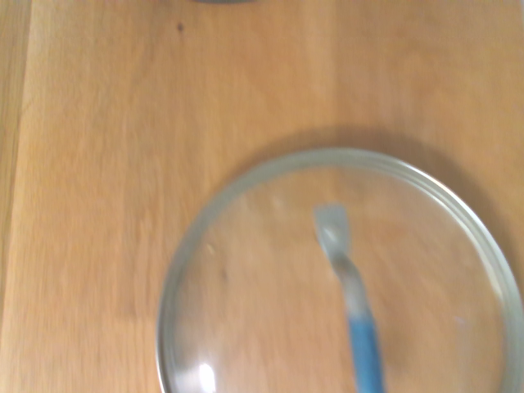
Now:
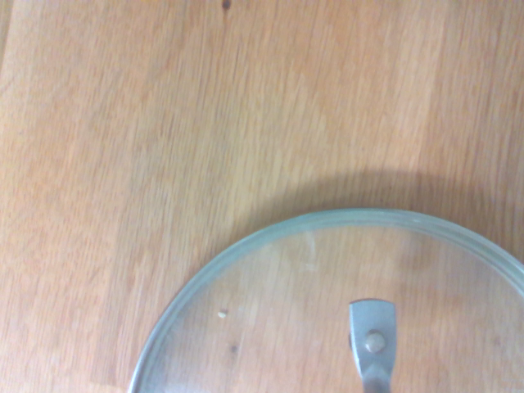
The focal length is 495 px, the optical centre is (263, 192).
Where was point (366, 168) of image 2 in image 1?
[299, 125]
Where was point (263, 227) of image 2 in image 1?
[232, 178]
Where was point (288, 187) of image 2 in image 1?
[246, 147]
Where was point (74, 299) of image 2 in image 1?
[96, 255]
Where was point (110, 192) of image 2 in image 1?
[114, 171]
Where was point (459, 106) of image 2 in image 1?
[356, 73]
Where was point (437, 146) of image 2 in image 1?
[346, 102]
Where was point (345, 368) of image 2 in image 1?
[309, 272]
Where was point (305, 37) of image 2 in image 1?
[241, 42]
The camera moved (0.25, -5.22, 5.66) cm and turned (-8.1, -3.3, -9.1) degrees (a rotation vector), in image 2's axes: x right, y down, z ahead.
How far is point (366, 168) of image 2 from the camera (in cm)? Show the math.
In image 1: (299, 125)
Lens distortion: small
Without the rotation = (299, 125) rotated by (8.1, 3.3, 9.1) degrees = (345, 61)
Disparity in y = 61 - 168 = -107 px
Pixels from centre = 61 - 192 = -131 px
Depth = (focal length * move down - pixels from centre * move ahead) / disparity = (495 * (-5.22) - (-131) * 5.66) / (-107) = (-2583.9 - (-741.46)) / (-107) = -1842.44 / (-107) = 17.2 cm
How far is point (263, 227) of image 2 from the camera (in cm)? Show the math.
In image 1: (232, 178)
Lens distortion: small
Without the rotation = (232, 178) rotated by (8.1, 3.3, 9.1) degrees = (268, 105)
Disparity in y = 105 - 227 = -122 px
Pixels from centre = 105 - 192 = -87 px
Depth = (focal length * move down - pixels from centre * move ahead) / disparity = (495 * (-5.22) - (-87) * 5.66) / (-122) = (-2583.9 - (-492.42)) / (-122) = -2091.48 / (-122) = 17.1 cm
